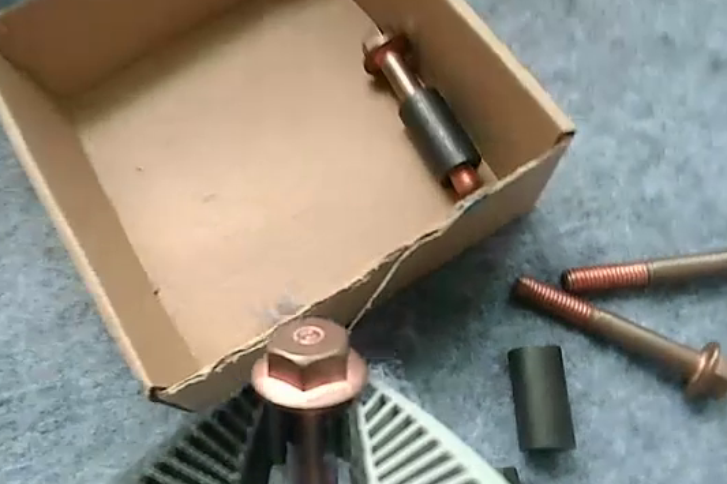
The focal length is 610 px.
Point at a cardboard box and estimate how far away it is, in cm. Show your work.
Position in the image: (97, 252)
Opposite edges: (58, 232), (471, 7)
Size in pixels = √((471 - 58)² + (232 - 7)²) = 470 px
True size ≈ 15.2 cm
Distance = focal length · true size / size in pixels = 610 · 15.2 / 470 = 19.7 cm
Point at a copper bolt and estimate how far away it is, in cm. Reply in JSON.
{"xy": [308, 364], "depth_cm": 10.8}
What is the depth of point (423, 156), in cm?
24.6
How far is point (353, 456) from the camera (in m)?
0.10
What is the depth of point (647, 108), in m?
0.24
